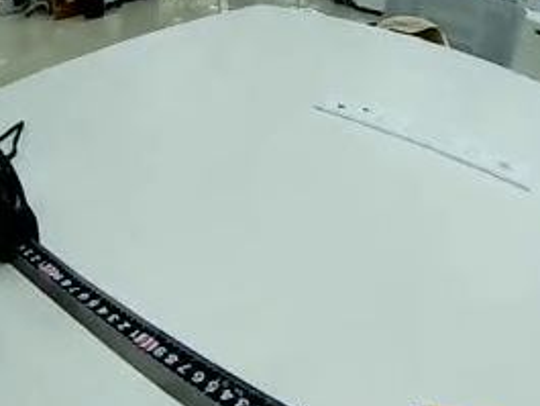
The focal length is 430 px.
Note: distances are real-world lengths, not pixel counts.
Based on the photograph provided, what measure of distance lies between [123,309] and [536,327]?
31.4 centimetres

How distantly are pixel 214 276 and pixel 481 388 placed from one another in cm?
20.6

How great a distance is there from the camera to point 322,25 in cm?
99.1

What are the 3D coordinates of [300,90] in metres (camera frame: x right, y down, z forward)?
(0.047, -0.160, 0.607)

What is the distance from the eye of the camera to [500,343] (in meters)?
0.274

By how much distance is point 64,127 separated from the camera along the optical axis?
469mm

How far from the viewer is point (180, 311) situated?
0.274 metres

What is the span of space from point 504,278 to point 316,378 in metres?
0.199

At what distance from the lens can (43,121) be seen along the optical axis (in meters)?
0.480

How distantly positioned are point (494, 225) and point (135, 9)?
4.822m

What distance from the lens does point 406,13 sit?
1.199 meters

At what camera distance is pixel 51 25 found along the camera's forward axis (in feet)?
12.762

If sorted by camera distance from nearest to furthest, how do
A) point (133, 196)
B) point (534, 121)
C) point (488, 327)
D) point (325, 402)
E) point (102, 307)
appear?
point (325, 402) < point (102, 307) < point (488, 327) < point (133, 196) < point (534, 121)

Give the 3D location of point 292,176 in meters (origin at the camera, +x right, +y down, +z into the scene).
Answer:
(0.022, -0.026, 0.420)

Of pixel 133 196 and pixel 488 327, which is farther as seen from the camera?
pixel 133 196

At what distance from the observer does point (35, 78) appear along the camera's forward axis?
605mm

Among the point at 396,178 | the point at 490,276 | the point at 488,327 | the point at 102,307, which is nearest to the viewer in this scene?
the point at 102,307

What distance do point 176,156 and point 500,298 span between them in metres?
0.335

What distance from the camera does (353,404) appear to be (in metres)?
0.231

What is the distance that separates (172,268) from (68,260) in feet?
0.267

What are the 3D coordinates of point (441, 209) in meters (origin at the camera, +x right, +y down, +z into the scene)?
(0.169, 0.005, 0.401)

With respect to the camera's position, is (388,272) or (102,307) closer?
(102,307)
